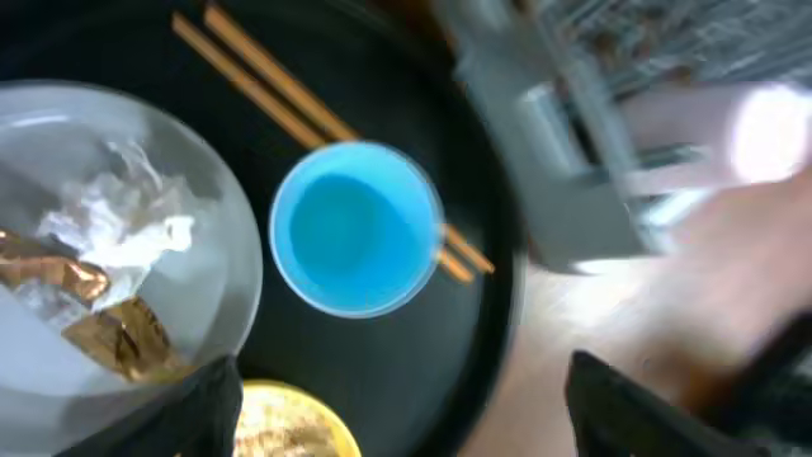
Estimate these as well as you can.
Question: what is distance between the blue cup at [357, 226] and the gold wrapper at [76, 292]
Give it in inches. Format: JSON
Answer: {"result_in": 6.6}

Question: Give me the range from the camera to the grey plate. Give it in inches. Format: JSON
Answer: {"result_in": 10.1}

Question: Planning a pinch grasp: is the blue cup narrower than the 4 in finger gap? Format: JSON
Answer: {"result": true}

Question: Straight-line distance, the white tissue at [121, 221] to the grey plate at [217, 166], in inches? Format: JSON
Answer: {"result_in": 2.6}

